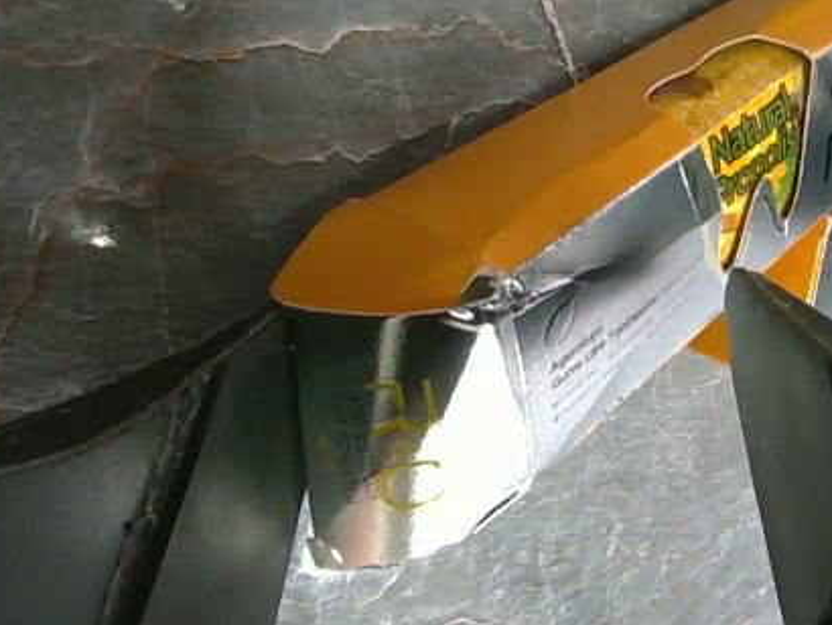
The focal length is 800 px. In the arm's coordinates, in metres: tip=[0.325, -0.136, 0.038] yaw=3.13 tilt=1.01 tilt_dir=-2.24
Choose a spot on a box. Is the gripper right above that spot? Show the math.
Box: at (477, 305)
Where the gripper would land: (527, 295)
Offset right in the image ≈ -0.026 m
Offset up in the image ≈ 0.008 m
Image right, in the arm's axes = (cos(yaw), sin(yaw)) = (cos(3.13), sin(3.13)) = (-1.000, 0.012)
Image up, in the arm's axes = (-sin(yaw), cos(yaw)) = (-0.012, -1.000)
Move = offset right × image right + offset up × image up = -0.026 × (-1.000, 0.012) + 0.008 × (-0.012, -1.000) = (0.026, -0.008) m
Target = tip + move = (0.325, -0.136) + (0.026, -0.008) = (0.351, -0.144) m
Length of the move = √(0.026² + (-0.008)²) = 0.027 m
Lined up (within 0.02 m)? 0.027 ≥ 0.02, so no
